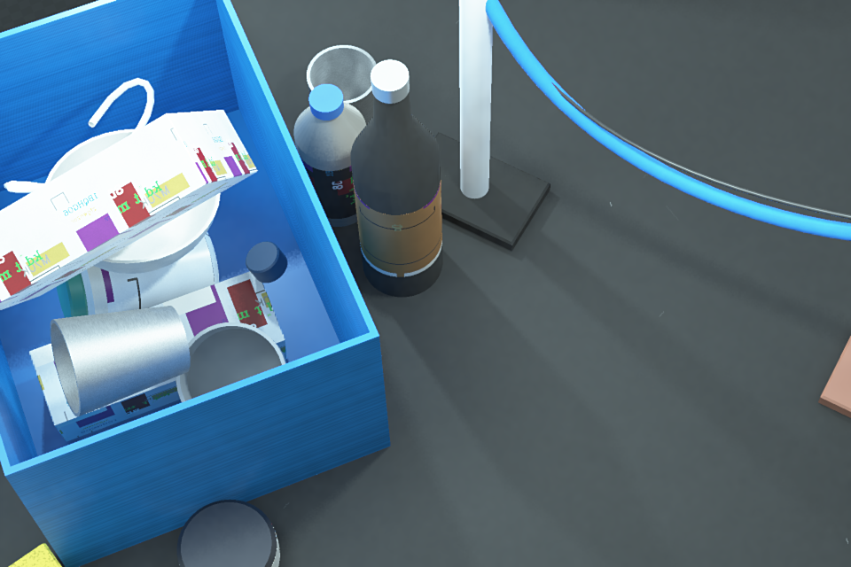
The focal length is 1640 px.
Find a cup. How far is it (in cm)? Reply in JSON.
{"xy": [117, 354], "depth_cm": 127.4}
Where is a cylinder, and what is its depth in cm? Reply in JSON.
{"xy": [266, 261], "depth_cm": 143.8}
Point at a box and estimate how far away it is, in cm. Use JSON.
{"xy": [116, 200], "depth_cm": 119.0}
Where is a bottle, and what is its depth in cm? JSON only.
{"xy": [330, 151], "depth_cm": 146.9}
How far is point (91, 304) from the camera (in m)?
1.436
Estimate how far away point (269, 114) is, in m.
1.407
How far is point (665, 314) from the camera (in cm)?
152.4
